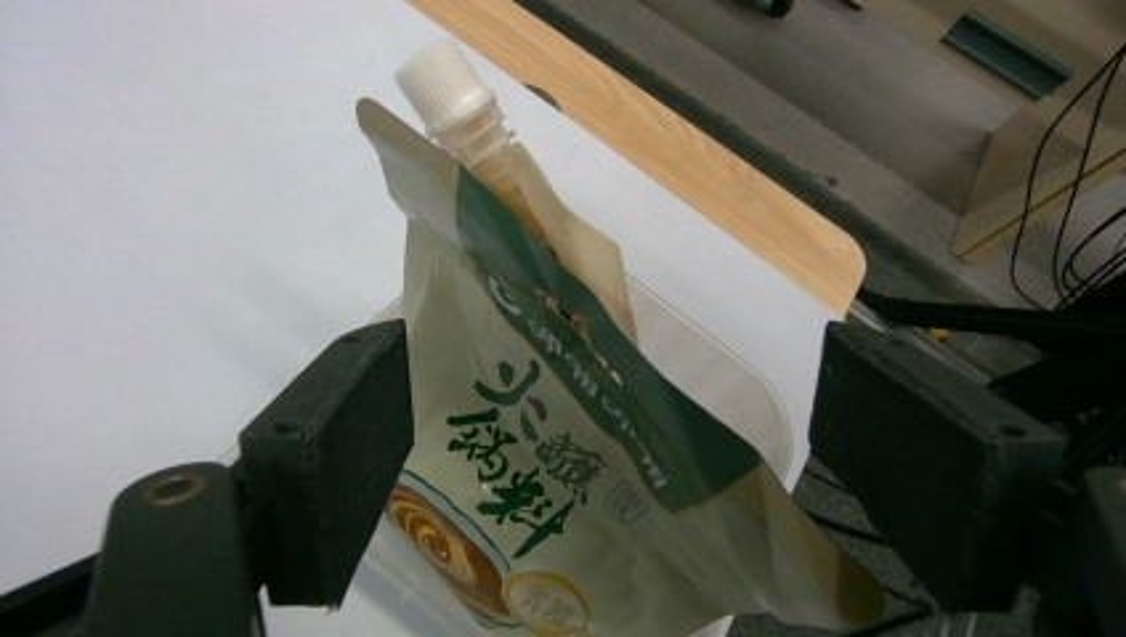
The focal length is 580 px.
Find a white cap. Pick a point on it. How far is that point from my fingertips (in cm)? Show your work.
Where the fingertips would meet: at (607, 362), depth ≈ 11.2 cm
White cap: at (447, 94), depth ≈ 13.0 cm
Ahead = object depth − fingertip depth = 13.0 − 11.2 = 1.8 cm
Right of the fingertips ≈ -3.5 cm
Down from the fingertips ≈ -5.9 cm
Total distance = √(ahead² + right² + down²) = √(1.8² + (-3.5)² + (-5.9)²) = 7.1 cm
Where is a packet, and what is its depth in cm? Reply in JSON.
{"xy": [598, 518], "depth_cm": 15.6}
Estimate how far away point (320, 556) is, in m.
0.068
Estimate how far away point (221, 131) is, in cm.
29.7
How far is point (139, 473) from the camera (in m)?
0.217
